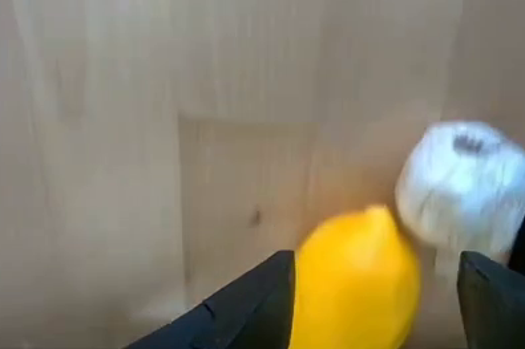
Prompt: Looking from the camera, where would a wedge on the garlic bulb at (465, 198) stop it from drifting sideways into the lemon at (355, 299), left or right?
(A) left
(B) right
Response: A

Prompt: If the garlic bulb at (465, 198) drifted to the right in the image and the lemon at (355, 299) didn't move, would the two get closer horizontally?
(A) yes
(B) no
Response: B

